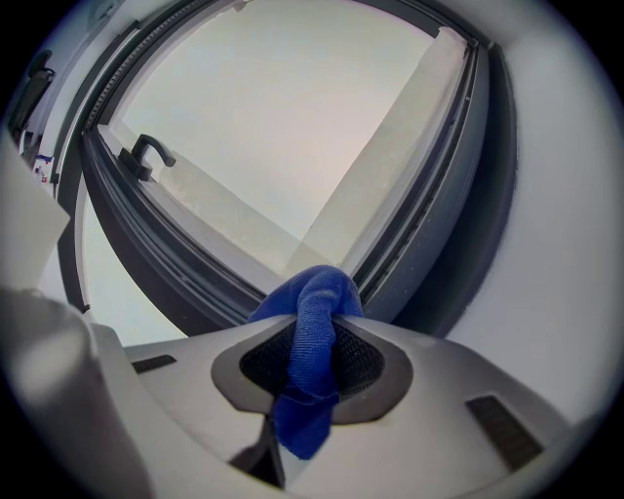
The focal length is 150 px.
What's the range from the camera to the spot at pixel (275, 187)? 6.6 inches
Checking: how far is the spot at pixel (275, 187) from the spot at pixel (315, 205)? 2.1 inches
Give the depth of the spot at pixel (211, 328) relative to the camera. 4.4 inches
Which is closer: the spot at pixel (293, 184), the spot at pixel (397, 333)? the spot at pixel (397, 333)
